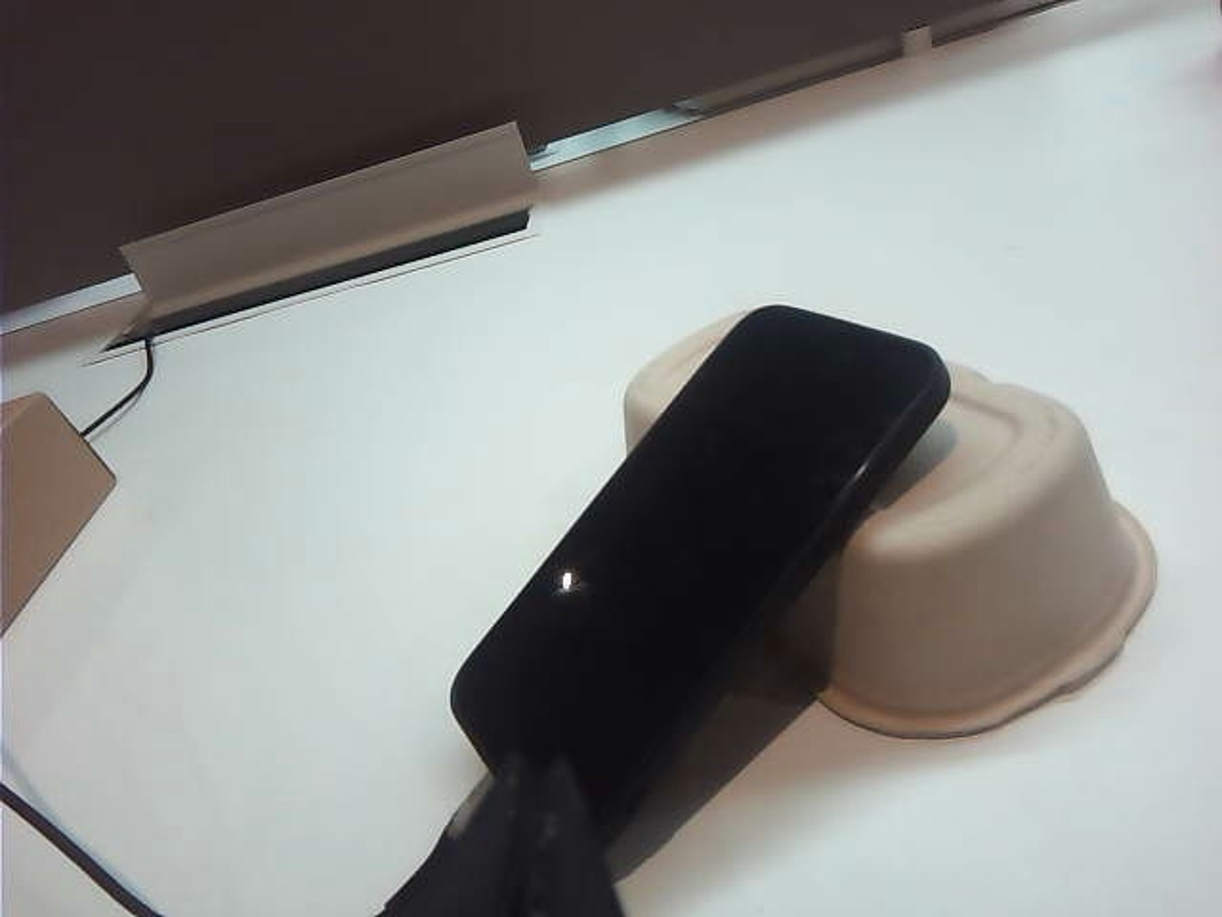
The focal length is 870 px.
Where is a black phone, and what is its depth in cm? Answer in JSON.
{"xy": [753, 478], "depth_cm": 23.7}
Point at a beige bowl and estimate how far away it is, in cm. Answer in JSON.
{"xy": [995, 581], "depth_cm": 21.8}
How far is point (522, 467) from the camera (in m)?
0.389
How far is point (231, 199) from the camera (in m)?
0.765
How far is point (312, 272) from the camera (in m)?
0.726
